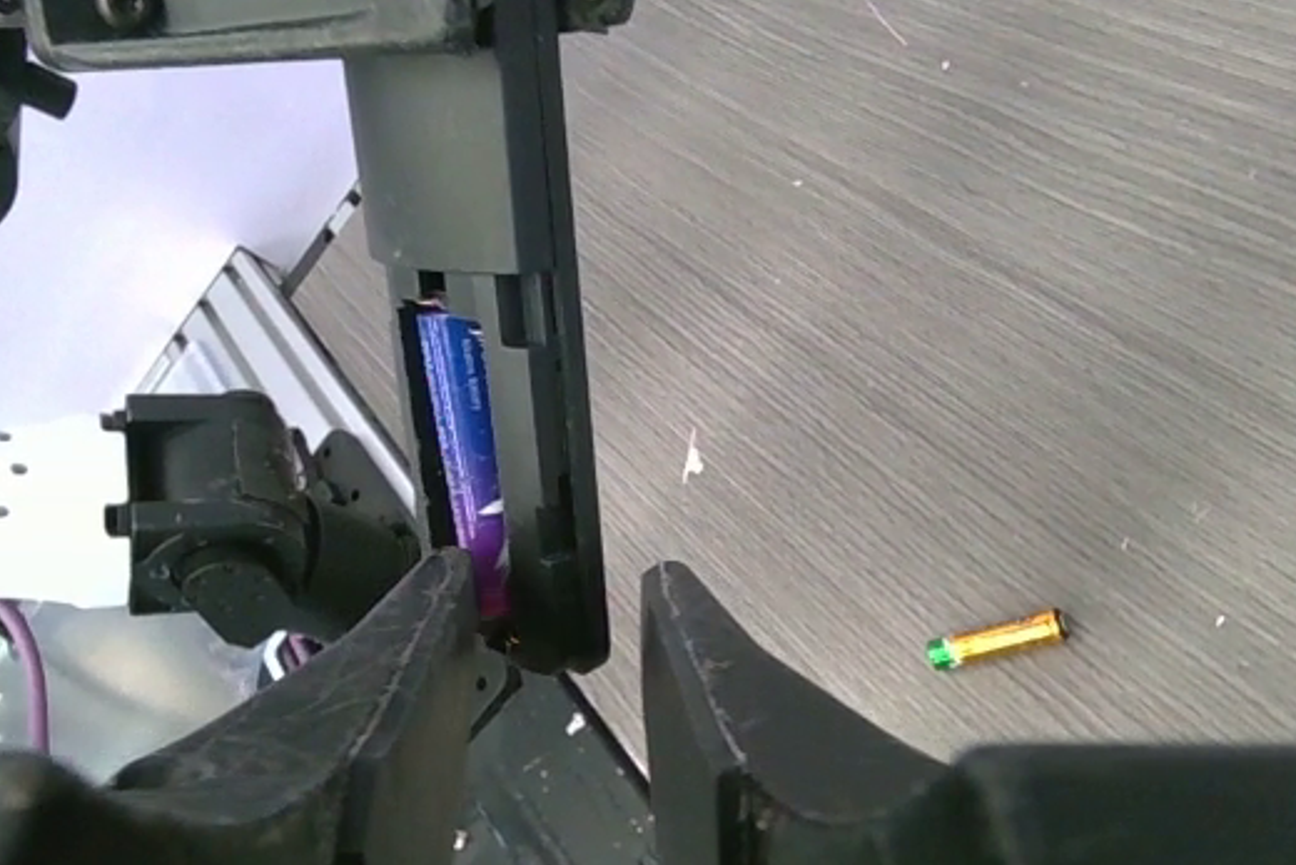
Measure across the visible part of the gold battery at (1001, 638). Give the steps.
Physical size ~ 4.3 cm
Edges: (928, 657), (1066, 623)
Size in pixels = sqrt((1066 - 928)**2 + (657 - 623)**2) = 142 px
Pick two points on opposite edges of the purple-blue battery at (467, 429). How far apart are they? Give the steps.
Physical size ~ 4.2 cm
Edges: (445, 315), (503, 616)
Size in pixels = sqrt((503 - 445)**2 + (616 - 315)**2) = 307 px
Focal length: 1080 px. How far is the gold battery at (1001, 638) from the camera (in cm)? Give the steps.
Distance from the camera = focal length * physical size / size in pixels = 1080 * 4.3 / 142 = 32.7 cm
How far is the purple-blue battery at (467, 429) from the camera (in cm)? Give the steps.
Distance from the camera = focal length * physical size / size in pixels = 1080 * 4.2 / 307 = 14.8 cm
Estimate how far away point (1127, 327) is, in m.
0.353
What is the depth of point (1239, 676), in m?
0.302
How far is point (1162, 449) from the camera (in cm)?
33.5
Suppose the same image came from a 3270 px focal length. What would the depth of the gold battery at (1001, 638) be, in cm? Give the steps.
Distance from the camera = focal length * physical size / size in pixels = 3270 * 4.3 / 142 = 99.0 cm
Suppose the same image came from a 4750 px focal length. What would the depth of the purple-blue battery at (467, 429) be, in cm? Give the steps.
Distance from the camera = focal length * physical size / size in pixels = 4750 * 4.2 / 307 = 65.0 cm
